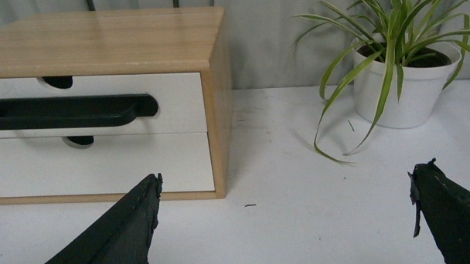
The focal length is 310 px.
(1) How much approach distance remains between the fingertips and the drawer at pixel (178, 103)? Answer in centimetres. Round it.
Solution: 23
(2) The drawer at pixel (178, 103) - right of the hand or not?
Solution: nope
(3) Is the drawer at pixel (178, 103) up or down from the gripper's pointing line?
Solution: down
